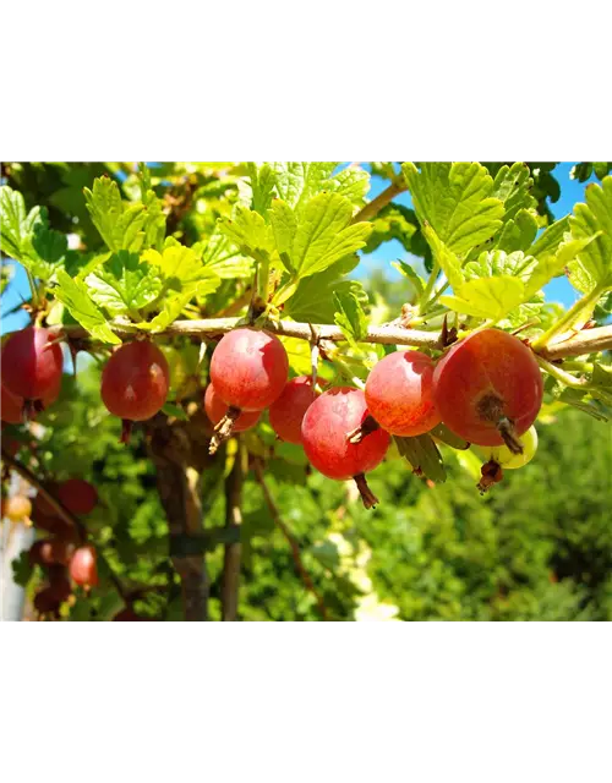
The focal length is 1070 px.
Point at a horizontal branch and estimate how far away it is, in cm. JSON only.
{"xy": [278, 329], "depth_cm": 25.1}
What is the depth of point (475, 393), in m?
0.20
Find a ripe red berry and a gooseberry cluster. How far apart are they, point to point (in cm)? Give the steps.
Ripe red berry: at (488, 389), depth ≈ 20.4 cm
Gooseberry cluster: at (387, 403), depth ≈ 21.7 cm
Gap across the image ≈ 1.9 cm
Depth gap = 21.7 − 20.4 = 1.3 cm
Total distance = √(gap across the image² + depth gap²) = √(1.9² + 1.3²) = 2.3 cm
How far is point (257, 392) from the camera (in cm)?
23.7
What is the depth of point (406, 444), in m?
0.24
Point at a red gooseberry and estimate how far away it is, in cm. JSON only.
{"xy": [337, 442], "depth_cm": 22.8}
